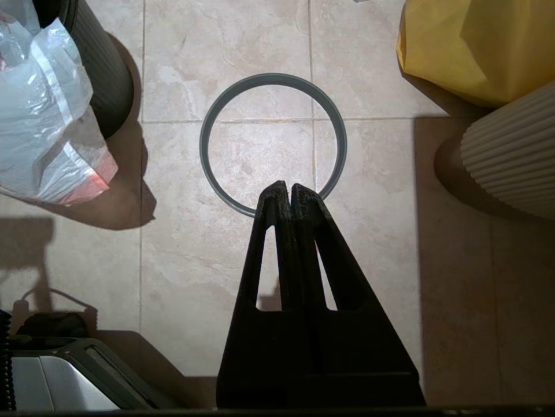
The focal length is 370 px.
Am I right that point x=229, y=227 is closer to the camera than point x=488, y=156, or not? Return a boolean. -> false
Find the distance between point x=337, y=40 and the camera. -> approximately 66.3 centimeters
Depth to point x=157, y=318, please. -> approximately 61.8 centimeters
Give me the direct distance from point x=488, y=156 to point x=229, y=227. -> approximately 40.1 centimeters
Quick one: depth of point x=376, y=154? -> approximately 65.4 centimeters
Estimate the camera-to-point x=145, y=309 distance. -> approximately 61.9 centimeters
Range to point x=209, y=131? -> approximately 64.4 centimeters
